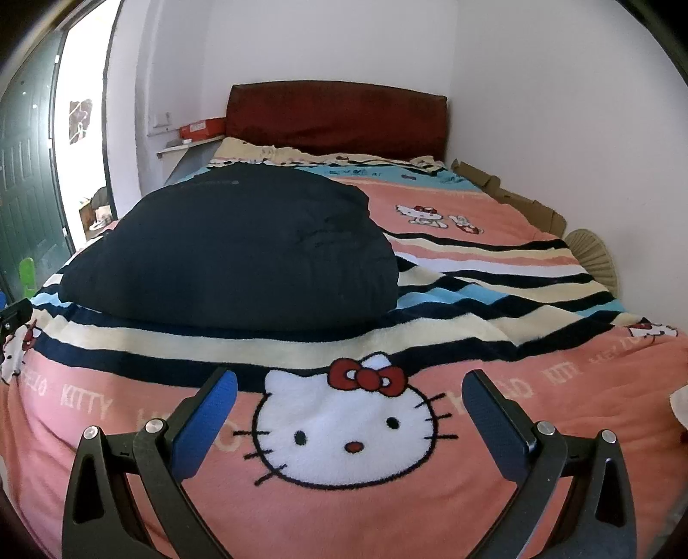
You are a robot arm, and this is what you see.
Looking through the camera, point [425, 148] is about 59 inches away.
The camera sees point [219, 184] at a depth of 12 inches.
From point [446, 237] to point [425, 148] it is 48 inches.
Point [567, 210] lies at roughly 25 inches from the camera.
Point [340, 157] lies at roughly 56 inches from the camera.
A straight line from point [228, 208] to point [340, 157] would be 53 inches long.
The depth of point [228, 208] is 11 inches.
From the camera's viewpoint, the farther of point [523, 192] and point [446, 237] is point [523, 192].
